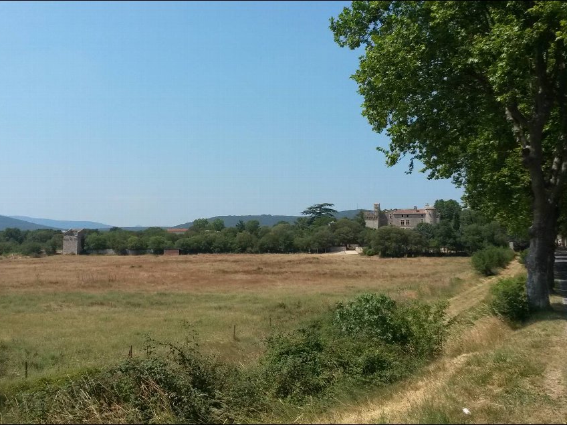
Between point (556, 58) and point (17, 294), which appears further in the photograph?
point (17, 294)

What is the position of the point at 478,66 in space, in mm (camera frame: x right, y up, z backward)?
(5913, 4449, -16110)

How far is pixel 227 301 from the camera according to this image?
41820 millimetres

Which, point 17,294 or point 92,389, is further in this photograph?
point 17,294

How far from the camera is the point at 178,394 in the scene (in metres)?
11.5

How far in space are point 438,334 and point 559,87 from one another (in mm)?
8411

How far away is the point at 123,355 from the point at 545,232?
1391 cm

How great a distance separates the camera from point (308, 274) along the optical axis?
70998mm

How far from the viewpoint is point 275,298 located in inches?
1731

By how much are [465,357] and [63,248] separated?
1084 inches

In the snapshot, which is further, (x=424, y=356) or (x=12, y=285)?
(x=12, y=285)

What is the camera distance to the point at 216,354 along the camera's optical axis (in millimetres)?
17481

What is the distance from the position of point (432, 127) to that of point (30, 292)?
19.4 m

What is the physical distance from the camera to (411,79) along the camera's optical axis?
1634 cm

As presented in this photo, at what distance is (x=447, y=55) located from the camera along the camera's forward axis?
16329 millimetres

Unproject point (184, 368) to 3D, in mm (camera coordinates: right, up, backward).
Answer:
(-2425, -3834, -12508)

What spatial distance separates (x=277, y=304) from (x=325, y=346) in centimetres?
2258

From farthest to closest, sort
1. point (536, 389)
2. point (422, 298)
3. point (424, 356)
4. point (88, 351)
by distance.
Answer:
point (422, 298), point (88, 351), point (424, 356), point (536, 389)

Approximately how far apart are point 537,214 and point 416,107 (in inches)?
198

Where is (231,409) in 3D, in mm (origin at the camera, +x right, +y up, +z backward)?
(-1182, -4414, -11486)

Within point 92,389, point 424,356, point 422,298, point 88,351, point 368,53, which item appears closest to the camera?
point 92,389

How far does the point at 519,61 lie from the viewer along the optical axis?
14627 millimetres

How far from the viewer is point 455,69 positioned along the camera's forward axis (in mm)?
16265
